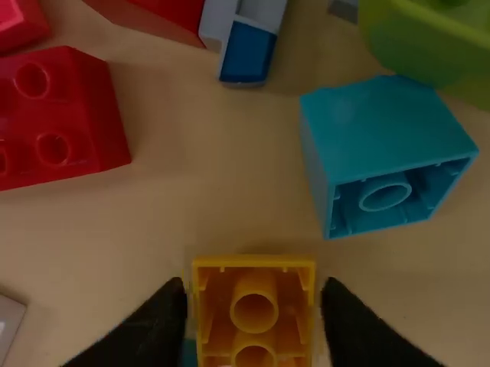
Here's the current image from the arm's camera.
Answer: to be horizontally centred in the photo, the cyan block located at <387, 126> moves left.
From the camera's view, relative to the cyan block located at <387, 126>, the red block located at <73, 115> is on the left.
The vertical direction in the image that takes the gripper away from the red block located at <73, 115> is down.
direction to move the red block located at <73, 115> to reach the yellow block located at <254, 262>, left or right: right
